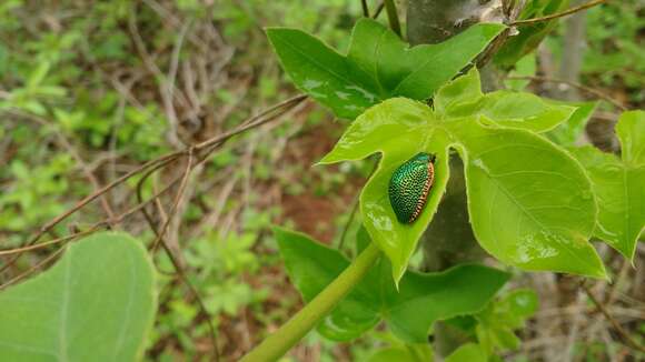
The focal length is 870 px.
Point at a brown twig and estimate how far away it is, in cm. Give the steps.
Position in the image: (574, 86)
Opposite edges: (506, 77), (626, 107)
Apparent span = sqrt((626 - 506)^2 + (107 - 77)^2) = 124 px
Actual span: about 6.0 cm
Distance = focal length * actual span / apparent span = 870 * 6.0 / 124 = 42.1 cm
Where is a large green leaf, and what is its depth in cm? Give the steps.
Position in the image: (498, 174)
Opposite edges: (351, 126), (594, 221)
Apparent span = sqrt((594 - 351)^2 + (221 - 126)^2) = 261 px
Actual span: about 8.3 cm
Distance = focal length * actual span / apparent span = 870 * 8.3 / 261 = 27.7 cm
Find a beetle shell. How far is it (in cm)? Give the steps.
Position in the image: (412, 187)
Opposite edges: (399, 221), (424, 152)
Apparent span = sqrt((424 - 399)^2 + (221 - 152)^2) = 73 px
Actual span: about 2.4 cm
Distance = focal length * actual span / apparent span = 870 * 2.4 / 73 = 28.6 cm
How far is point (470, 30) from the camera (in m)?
0.298
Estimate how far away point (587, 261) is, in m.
0.272
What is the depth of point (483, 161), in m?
0.281
